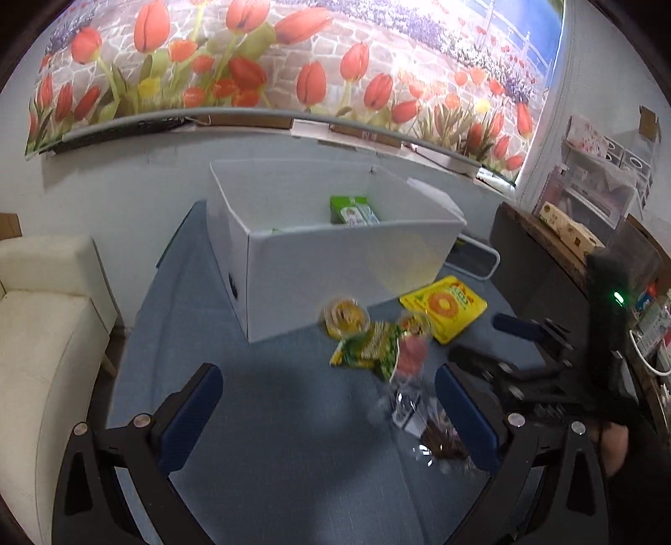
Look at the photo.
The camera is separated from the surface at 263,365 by 22.5 cm.
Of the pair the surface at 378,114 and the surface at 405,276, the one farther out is the surface at 378,114.
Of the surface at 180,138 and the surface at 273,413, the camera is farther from the surface at 180,138.
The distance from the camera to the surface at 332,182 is 39.8 cm.
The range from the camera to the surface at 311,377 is 22.8 cm.
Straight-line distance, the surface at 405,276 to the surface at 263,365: 19.7 cm.
